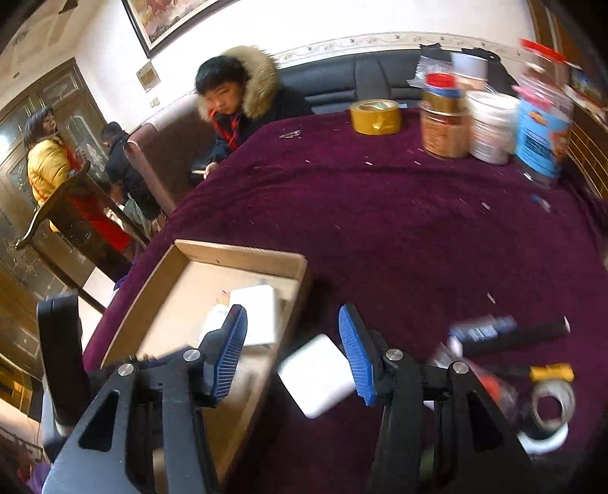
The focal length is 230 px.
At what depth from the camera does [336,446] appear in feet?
0.42

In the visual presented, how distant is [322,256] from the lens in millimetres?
255

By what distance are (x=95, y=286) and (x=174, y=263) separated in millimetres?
2471

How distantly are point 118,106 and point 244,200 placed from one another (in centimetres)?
304.9

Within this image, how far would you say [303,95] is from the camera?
120.3cm

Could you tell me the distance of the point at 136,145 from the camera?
0.96 meters

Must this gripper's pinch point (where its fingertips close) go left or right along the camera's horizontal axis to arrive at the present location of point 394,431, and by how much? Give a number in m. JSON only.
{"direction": "right", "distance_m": 0.024}

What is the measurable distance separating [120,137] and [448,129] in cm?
175.2

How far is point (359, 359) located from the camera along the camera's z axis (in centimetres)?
7.8

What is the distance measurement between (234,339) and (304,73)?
1511 mm

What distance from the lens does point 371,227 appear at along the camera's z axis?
259mm

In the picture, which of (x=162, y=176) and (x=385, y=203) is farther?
(x=162, y=176)

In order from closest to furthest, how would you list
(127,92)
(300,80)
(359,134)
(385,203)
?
(385,203)
(359,134)
(300,80)
(127,92)

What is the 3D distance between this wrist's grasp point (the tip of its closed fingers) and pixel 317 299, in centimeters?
9.8

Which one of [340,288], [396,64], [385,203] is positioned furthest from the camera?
[396,64]

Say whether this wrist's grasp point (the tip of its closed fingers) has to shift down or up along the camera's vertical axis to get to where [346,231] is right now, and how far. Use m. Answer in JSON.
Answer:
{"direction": "up", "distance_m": 0.058}

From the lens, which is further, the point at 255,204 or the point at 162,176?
the point at 162,176

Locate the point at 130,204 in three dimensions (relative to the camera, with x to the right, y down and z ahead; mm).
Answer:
(-1123, -317, 1336)

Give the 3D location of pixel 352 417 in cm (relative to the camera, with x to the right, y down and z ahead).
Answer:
(4.7, 12.9, 14.2)

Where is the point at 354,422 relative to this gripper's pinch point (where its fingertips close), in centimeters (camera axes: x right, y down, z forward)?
(4.7, 9.5, 1.0)

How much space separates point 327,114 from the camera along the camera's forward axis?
0.56m

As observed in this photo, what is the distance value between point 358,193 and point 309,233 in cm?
9.3

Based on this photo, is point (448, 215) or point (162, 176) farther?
point (162, 176)

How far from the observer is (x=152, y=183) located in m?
1.19

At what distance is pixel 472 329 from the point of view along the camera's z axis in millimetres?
144

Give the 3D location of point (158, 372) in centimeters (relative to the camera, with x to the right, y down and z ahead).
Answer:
(-4.5, 4.1, 6.2)

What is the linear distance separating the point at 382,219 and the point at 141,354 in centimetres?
34.5
